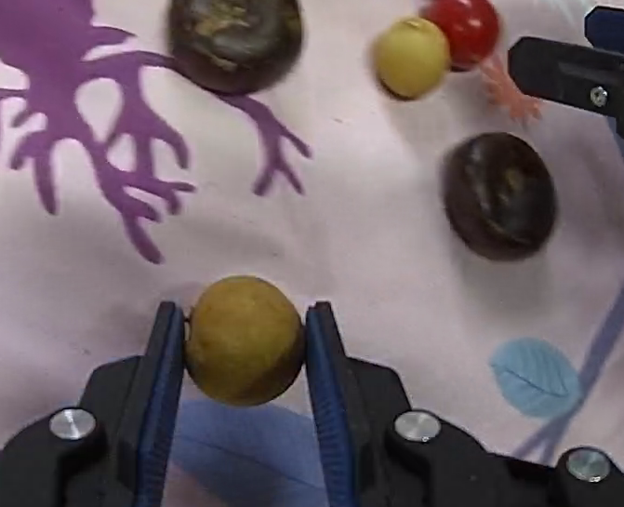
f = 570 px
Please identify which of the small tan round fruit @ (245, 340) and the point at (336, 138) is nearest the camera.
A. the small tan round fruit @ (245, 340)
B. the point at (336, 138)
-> A.
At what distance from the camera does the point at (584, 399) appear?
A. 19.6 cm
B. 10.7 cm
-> A.
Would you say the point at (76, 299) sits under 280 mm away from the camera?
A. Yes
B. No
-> A.
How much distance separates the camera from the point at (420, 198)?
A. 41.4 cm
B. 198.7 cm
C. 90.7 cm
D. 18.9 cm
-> D.
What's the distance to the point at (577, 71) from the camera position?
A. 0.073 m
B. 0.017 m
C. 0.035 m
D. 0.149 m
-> D.
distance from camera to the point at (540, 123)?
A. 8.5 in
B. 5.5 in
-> A.
